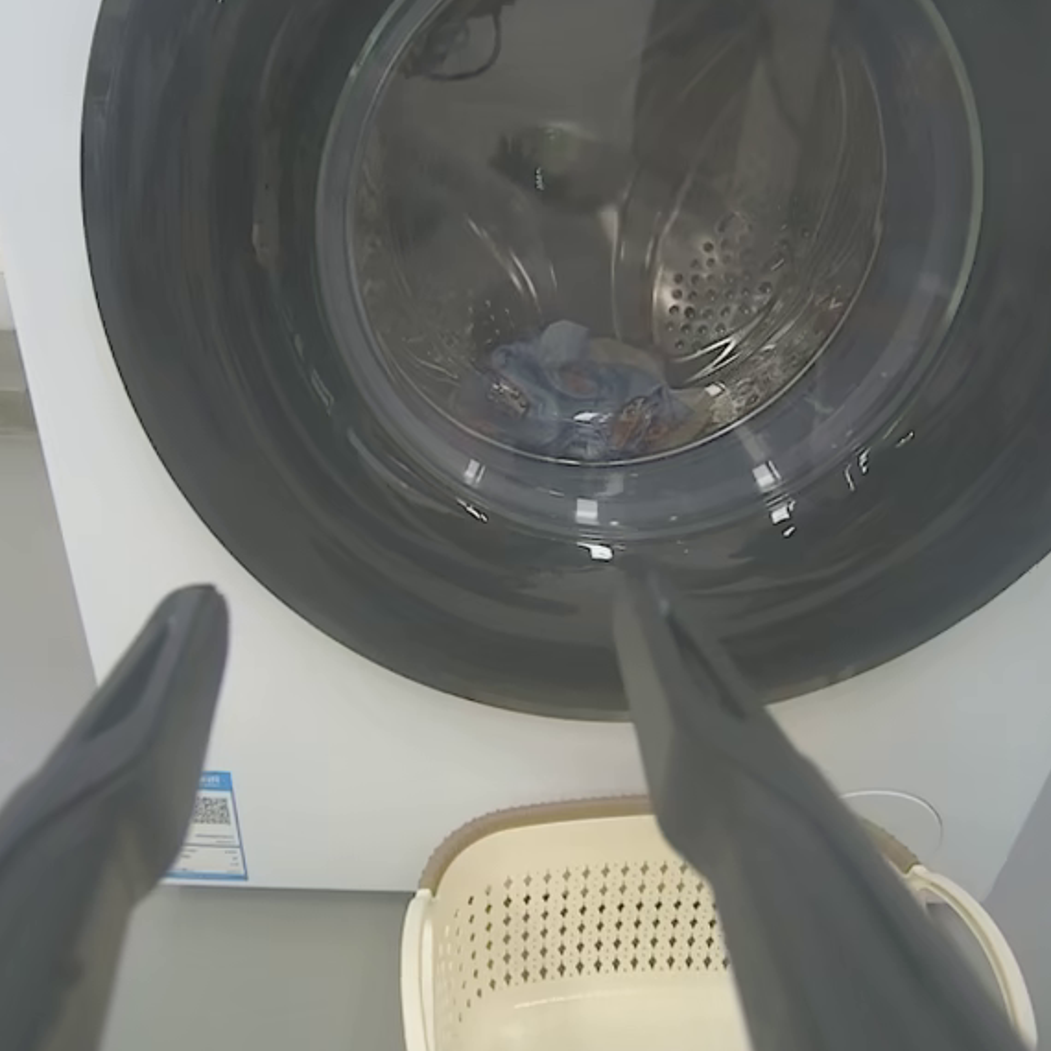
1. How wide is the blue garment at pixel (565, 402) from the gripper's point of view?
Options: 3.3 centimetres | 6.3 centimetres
6.3 centimetres
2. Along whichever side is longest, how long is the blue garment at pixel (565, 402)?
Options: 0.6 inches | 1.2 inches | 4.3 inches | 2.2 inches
4.3 inches
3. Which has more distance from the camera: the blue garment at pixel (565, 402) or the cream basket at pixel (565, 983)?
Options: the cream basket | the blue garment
the cream basket
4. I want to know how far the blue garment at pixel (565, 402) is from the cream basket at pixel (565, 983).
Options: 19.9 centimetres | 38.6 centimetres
38.6 centimetres
